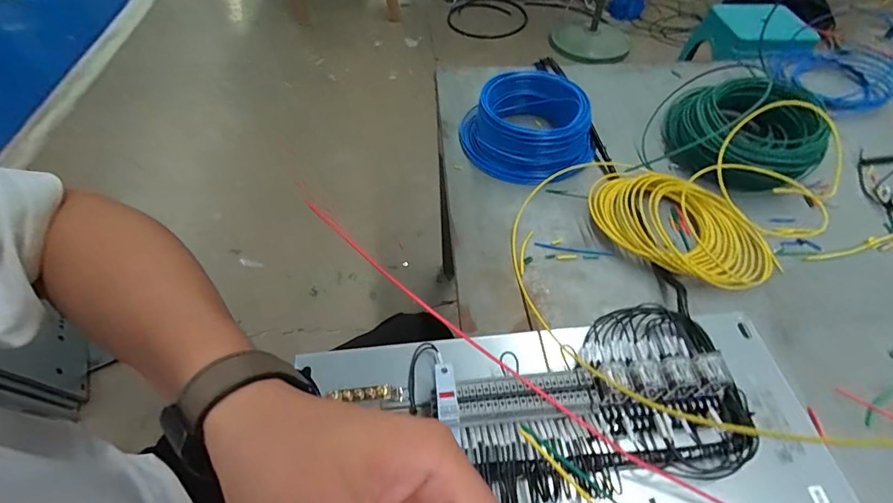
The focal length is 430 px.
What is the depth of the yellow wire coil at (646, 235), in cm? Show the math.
Opposite edges: (593, 187), (777, 269)
True size ≈ 26.7 cm
Apparent size = √((777 - 593)² + (269 - 187)²) = 201 px
Depth = focal length × true size / apparent size = 430 × 26.7 / 201 = 57.1 cm
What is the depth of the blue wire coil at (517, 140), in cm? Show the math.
Opposite edges: (459, 127), (590, 127)
True size ≈ 20.7 cm
Apparent size = 590 - 459 = 131 px
Depth = focal length × true size / apparent size = 430 × 20.7 / 131 = 67.9 cm
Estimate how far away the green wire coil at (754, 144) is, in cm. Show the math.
Opposite edges: (661, 133), (830, 133)
True size ≈ 25.8 cm
Apparent size = 830 - 661 = 169 px
Depth = focal length × true size / apparent size = 430 × 25.8 / 169 = 65.6 cm
